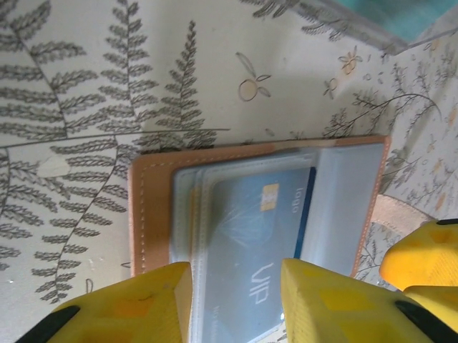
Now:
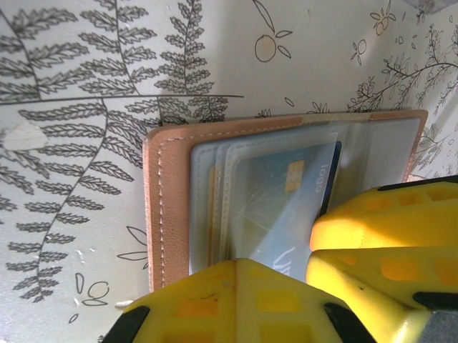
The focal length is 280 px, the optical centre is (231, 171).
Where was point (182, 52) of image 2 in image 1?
[178, 96]
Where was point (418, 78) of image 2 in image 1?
[387, 107]
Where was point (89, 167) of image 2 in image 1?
[101, 190]
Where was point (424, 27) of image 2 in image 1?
[389, 65]
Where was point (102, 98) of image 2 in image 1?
[114, 135]
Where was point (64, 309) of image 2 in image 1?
hidden
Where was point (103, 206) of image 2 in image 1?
[111, 222]
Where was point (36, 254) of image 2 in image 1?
[56, 261]
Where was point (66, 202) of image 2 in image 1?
[82, 218]
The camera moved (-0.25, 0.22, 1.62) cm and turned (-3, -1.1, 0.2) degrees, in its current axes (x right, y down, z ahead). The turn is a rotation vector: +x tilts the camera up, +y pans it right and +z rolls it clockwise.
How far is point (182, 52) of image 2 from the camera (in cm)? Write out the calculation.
Match in image 1: (178, 96)
Lens distortion: small
Without the rotation = (178, 96) rotated by (3, 1.1, -0.2) degrees = (182, 81)
Disparity in y = 81 − 52 = 29 px
Pixels from centre = 81 − 171 = -90 px
Depth = (focal length × move down − pixels from centre × move ahead) / disparity = (280 × 0.22 − (-90) × 1.62) / 29 = (61.6 − (-145.8)) / 29 = 207.4 / 29 = 7.2 cm
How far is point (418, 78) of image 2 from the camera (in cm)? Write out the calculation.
Match in image 1: (387, 107)
Lens distortion: small
Without the rotation = (387, 107) rotated by (3, 1.1, -0.2) degrees = (396, 90)
Disparity in x = 396 − 418 = -22 px
Pixels from centre = 396 − 231 = 165 px
Depth = (focal length × move right − pixels from centre × move ahead) / disparity = (280 × (-0.25) − 165 × 1.62) / (-22) = (-70 − 267.3) / (-22) = -337.3 / (-22) = 15.3 cm
